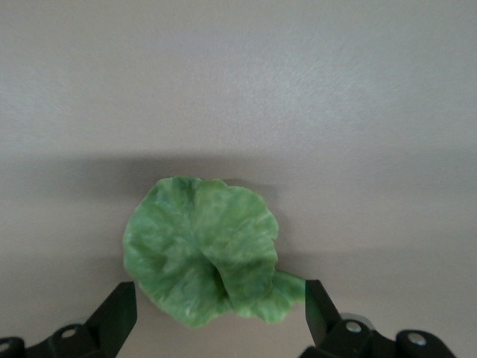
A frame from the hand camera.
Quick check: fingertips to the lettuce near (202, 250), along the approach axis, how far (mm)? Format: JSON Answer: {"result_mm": 36}
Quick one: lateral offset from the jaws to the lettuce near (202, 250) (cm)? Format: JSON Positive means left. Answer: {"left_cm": 1.5}
